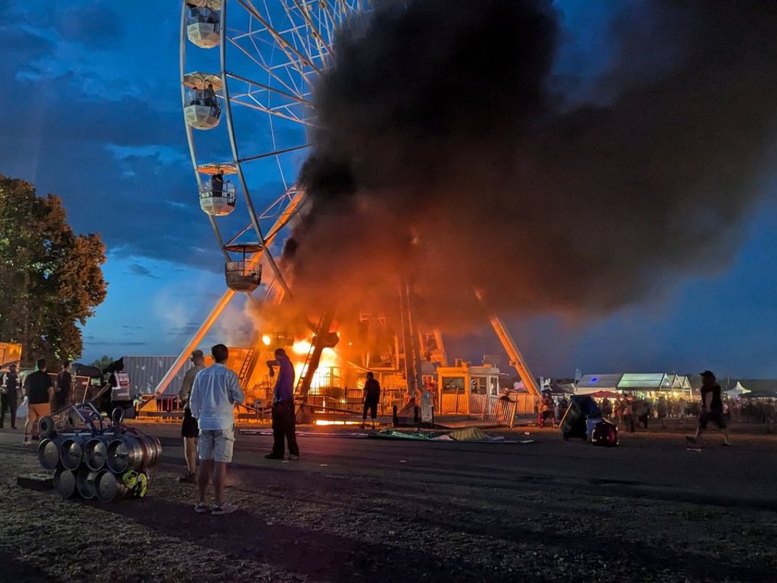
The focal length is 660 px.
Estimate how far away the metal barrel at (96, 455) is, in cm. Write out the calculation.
Edge pixels: (98, 435), (95, 471)
Real size ≈ 31.6 cm
Size in the image = sqrt((98 - 95)^2 + (471 - 435)^2) = 36 px
Distance from the camera = focal length * real size / size in the image = 660 * 31.6 / 36 = 579.3 cm
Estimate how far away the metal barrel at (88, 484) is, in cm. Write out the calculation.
Edge pixels: (87, 469), (87, 499)
Real size ≈ 26.7 cm
Size in the image = 499 - 469 = 30 px
Distance from the camera = focal length * real size / size in the image = 660 * 26.7 / 30 = 587.4 cm
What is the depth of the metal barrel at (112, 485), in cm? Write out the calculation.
Edge pixels: (107, 471), (107, 502)
Real size ≈ 27.5 cm
Size in the image = 502 - 471 = 31 px
Distance from the camera = focal length * real size / size in the image = 660 * 27.5 / 31 = 585.5 cm
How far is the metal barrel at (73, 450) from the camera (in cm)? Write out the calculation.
Edge pixels: (73, 435), (73, 471)
Real size ≈ 32.5 cm
Size in the image = 471 - 435 = 36 px
Distance from the camera = focal length * real size / size in the image = 660 * 32.5 / 36 = 595.8 cm
